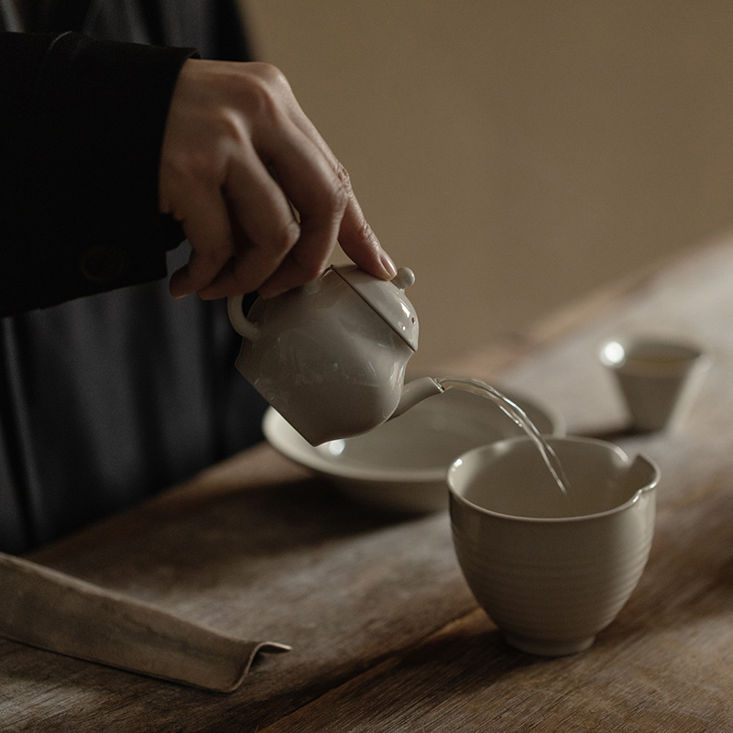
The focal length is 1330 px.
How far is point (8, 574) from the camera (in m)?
0.560
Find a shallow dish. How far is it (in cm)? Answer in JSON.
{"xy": [409, 447], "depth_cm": 71.6}
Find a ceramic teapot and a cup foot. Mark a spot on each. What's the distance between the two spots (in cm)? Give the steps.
Ceramic teapot: at (333, 351), depth: about 49.6 cm
Cup foot: at (549, 645), depth: about 53.3 cm
Difference in the image plane: about 14.6 cm
Depth difference = 53.3 - 49.6 = 3.7 cm
Straight-line distance = sqrt(difference in the image plane^2 + depth difference^2) = sqrt(14.6^2 + 3.7^2) = 15.1 cm
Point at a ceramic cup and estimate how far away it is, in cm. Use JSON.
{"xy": [552, 538], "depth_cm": 50.4}
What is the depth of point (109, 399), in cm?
74.1
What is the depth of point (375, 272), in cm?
51.2
